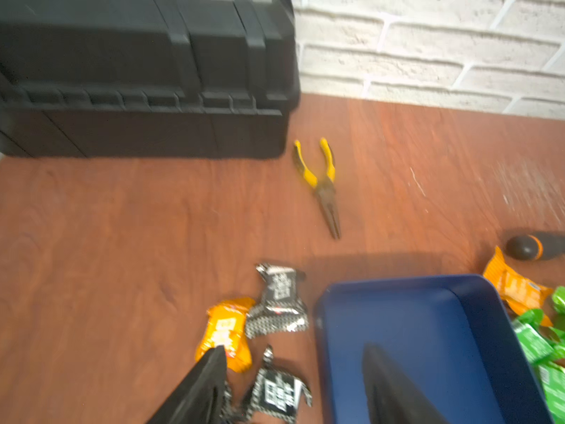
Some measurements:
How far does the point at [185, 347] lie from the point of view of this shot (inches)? 10.1 inches
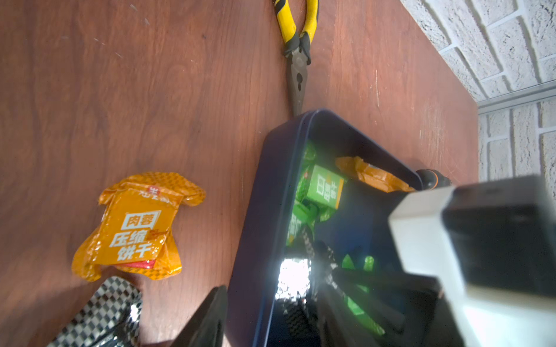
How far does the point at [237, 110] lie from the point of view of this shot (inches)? 7.0 inches
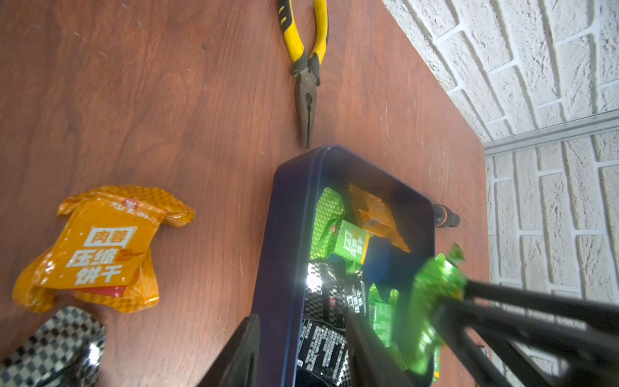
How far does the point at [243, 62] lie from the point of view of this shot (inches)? 7.4 inches
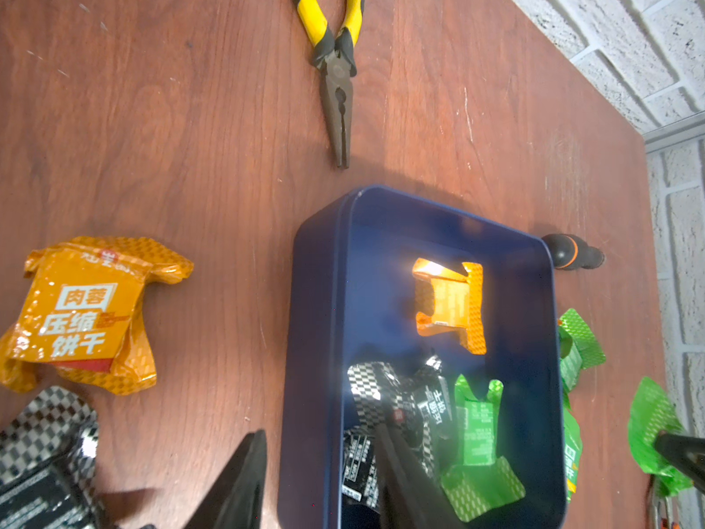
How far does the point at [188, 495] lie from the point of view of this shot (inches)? 5.4 inches
